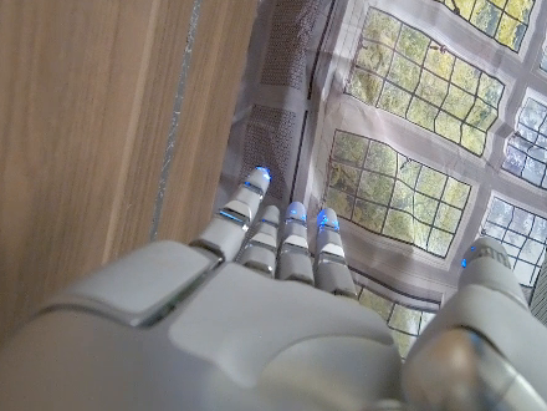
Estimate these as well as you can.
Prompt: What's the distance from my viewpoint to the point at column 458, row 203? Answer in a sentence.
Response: From the viewpoint of this photo, the point at column 458, row 203 is 55.1 cm away.

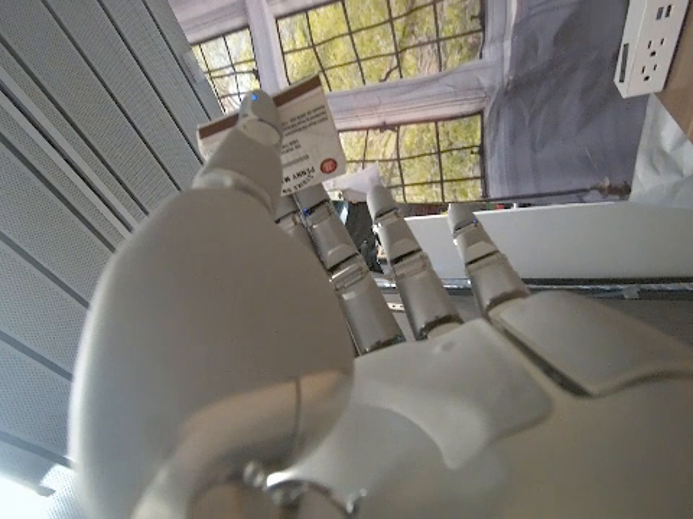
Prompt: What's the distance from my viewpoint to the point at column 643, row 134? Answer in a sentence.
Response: From the viewpoint of this photo, the point at column 643, row 134 is 55.4 cm away.

